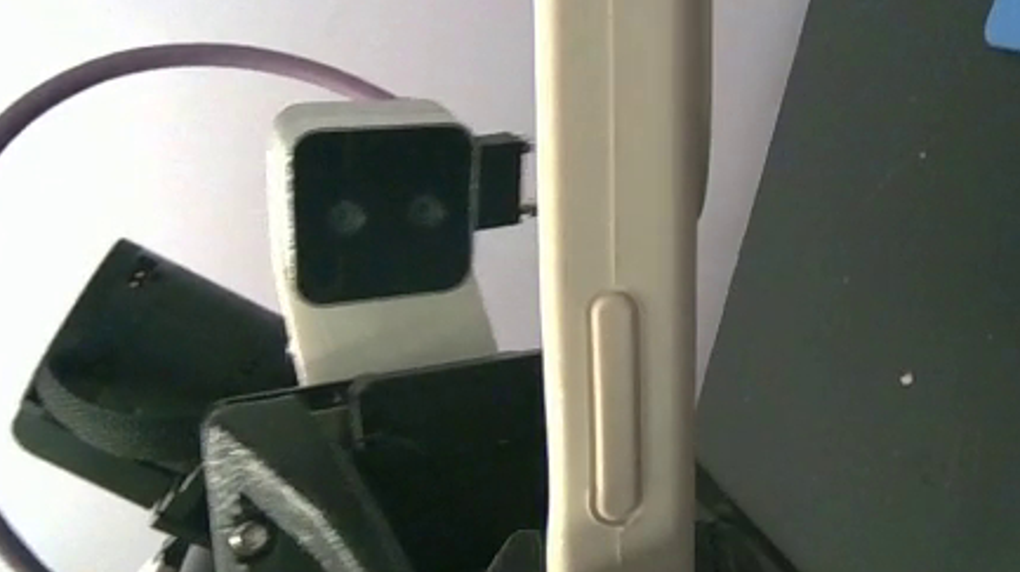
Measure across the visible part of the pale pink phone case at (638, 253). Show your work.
Physical size ≈ 1.2 cm
Endpoints: (540, 255), (695, 252)
Size in the image = sqrt((695 - 540)^2 + (255 - 252)^2) = 155 px
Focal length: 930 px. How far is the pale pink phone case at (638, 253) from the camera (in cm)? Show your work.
Depth = focal length * physical size / size in the image = 930 * 1.2 / 155 = 7.2 cm
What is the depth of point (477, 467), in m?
0.194
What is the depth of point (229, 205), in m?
0.636
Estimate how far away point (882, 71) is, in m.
0.523
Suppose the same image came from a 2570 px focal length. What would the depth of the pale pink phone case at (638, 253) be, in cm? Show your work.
Depth = focal length * physical size / size in the image = 2570 * 1.2 / 155 = 19.9 cm
